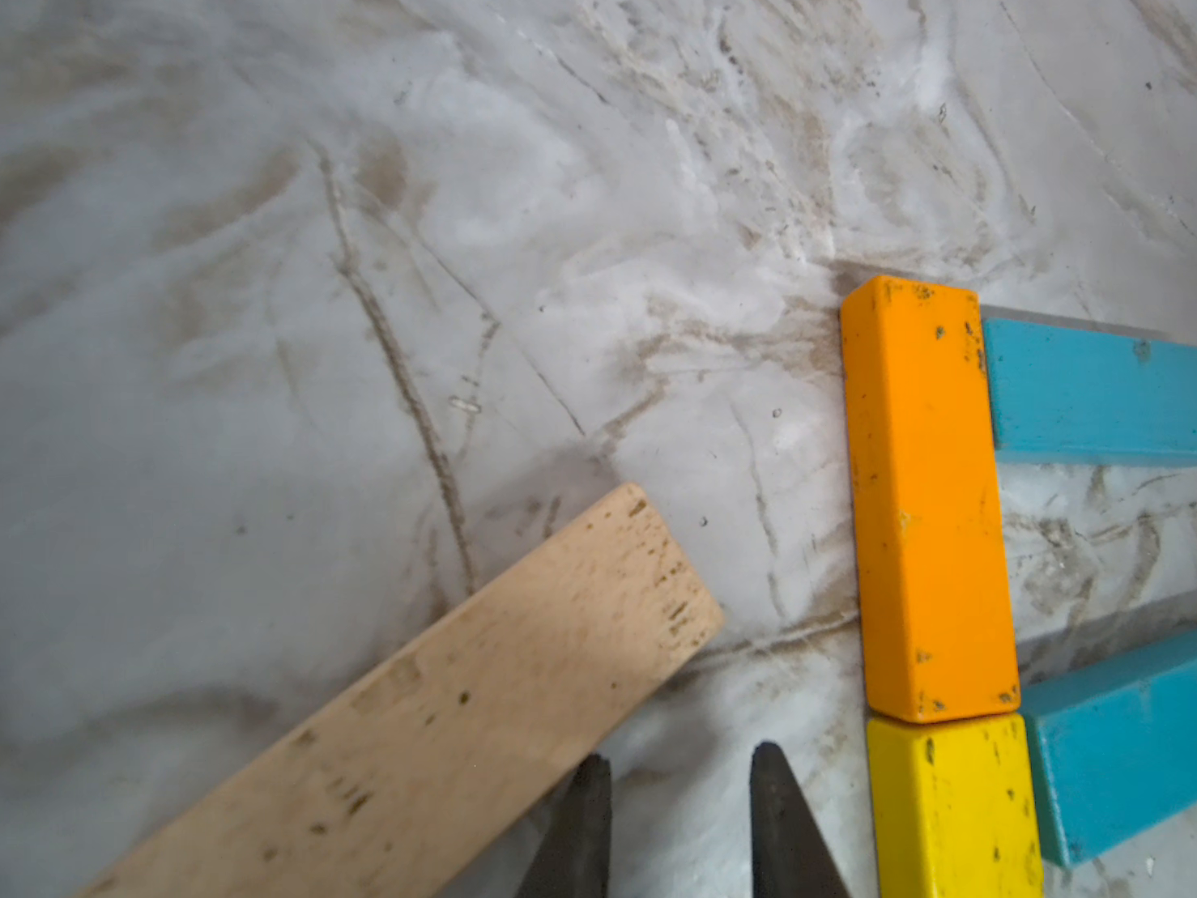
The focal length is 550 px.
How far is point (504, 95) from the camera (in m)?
0.112
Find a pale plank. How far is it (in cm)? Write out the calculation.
Pixel: (415, 724)
Opposite edges: (339, 695), (466, 865)
Size in the image = √((466 - 339)² + (865 - 695)²) = 212 px
Actual size ≈ 2.9 cm
Distance from the camera = focal length × actual size / size in the image = 550 × 2.9 / 212 = 7.5 cm
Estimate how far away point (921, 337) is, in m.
0.119
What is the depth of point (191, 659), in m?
0.083
